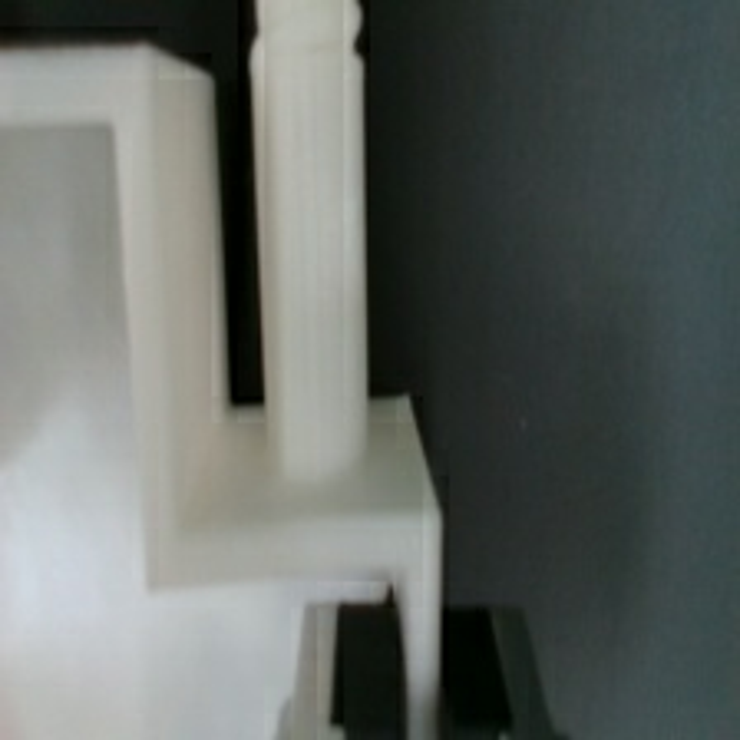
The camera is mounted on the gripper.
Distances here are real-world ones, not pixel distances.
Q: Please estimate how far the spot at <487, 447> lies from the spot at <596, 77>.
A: around 4.1 centimeters
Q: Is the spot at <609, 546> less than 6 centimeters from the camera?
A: no
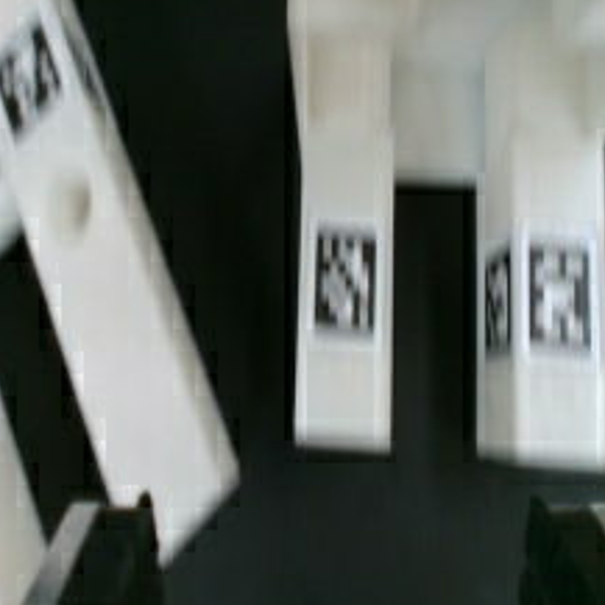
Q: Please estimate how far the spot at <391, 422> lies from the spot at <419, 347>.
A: around 2.0 centimeters
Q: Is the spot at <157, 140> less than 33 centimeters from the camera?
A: yes
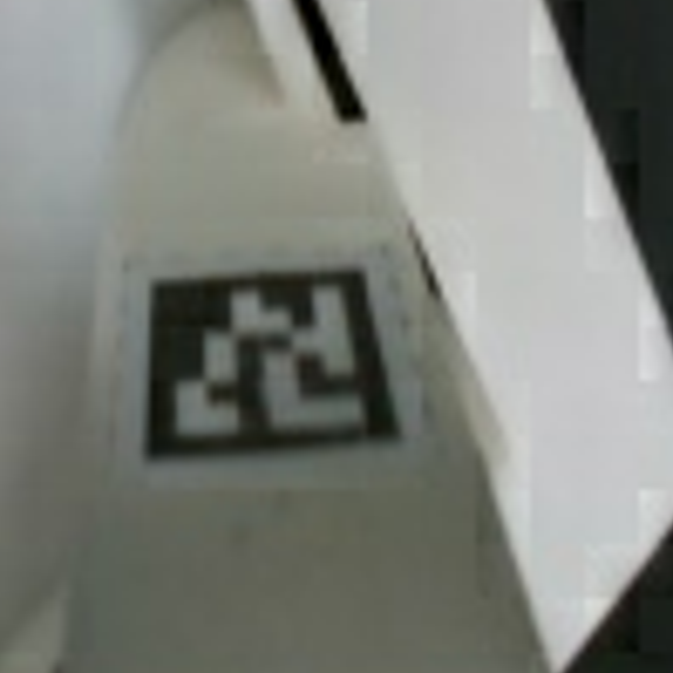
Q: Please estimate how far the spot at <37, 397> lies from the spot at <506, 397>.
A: around 6.5 centimeters
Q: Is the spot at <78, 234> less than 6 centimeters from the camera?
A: no
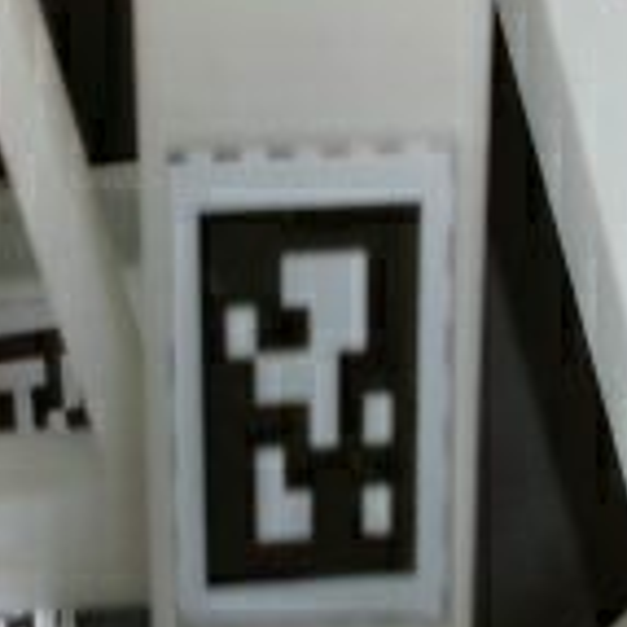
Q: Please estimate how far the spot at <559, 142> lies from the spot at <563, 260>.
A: around 2.8 centimeters
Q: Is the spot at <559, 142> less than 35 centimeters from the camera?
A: yes
